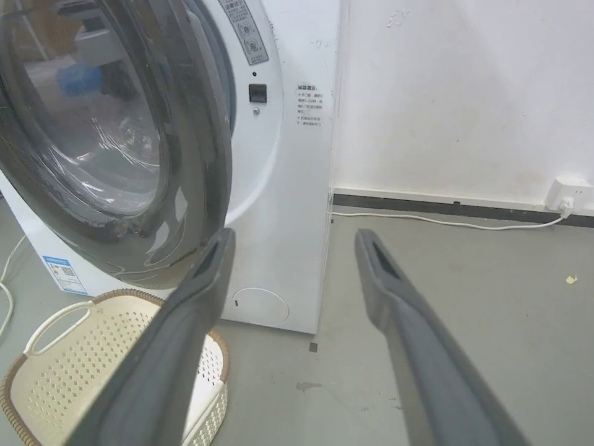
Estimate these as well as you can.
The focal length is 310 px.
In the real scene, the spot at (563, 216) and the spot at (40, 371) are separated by 1306 millimeters, point to point.
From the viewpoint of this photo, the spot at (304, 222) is 453 millimeters away.
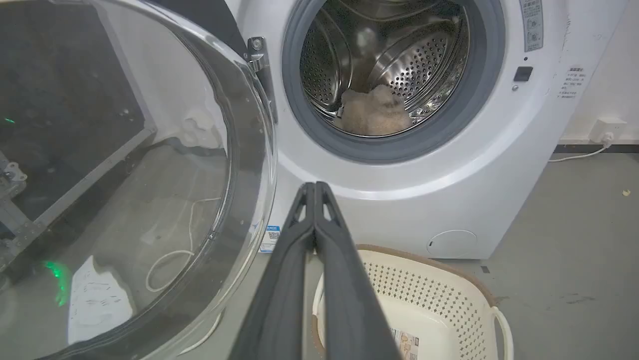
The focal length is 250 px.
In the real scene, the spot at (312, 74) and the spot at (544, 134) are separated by 588 millimeters, point to point.
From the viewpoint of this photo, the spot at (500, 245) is 672 millimeters away.
